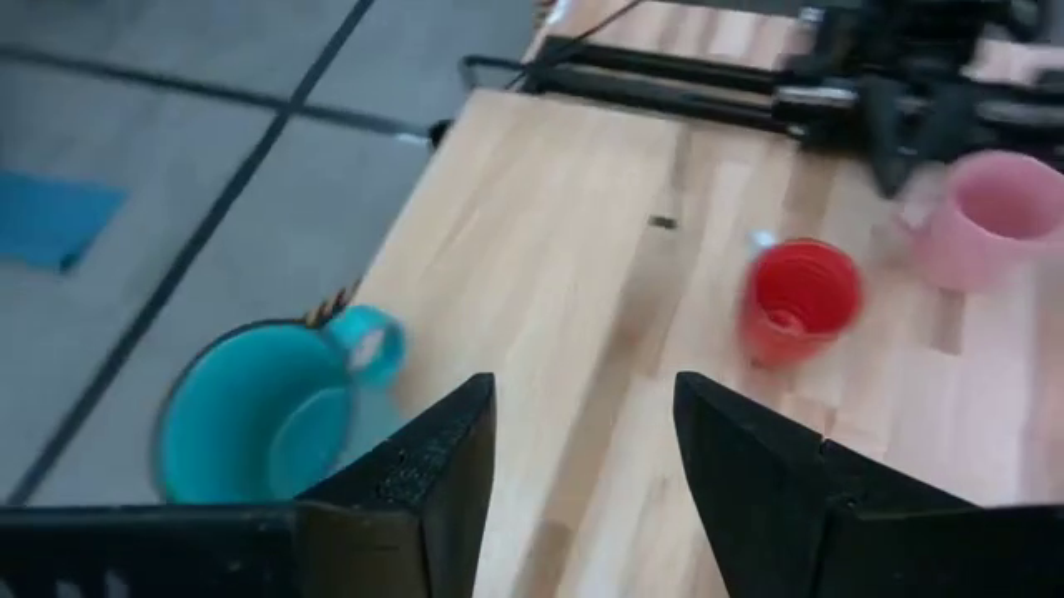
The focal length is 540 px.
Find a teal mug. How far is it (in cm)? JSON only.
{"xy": [235, 434], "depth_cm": 32.1}
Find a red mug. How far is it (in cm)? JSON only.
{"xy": [803, 298], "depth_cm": 44.3}
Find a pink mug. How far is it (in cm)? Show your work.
Position in the image: (985, 201)
Endpoints: (957, 161), (1013, 264)
Span in pixels = √((1013 − 957)² + (264 − 161)²) = 117 px
Physical span ≈ 8.8 cm
Depth = focal length × physical span ÷ span in pixels = 540 × 8.8 ÷ 117 = 40.6 cm
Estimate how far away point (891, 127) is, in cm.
37.0
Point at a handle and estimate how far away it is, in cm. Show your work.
Position in the image: (359, 323)
Endpoints: (350, 308), (393, 377)
Span in pixels = √((393 − 350)² + (377 − 308)²) = 81 px
Physical span ≈ 5.4 cm
Depth = focal length × physical span ÷ span in pixels = 540 × 5.4 ÷ 81 = 36.0 cm
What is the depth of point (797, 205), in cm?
53.0
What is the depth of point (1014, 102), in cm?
45.8
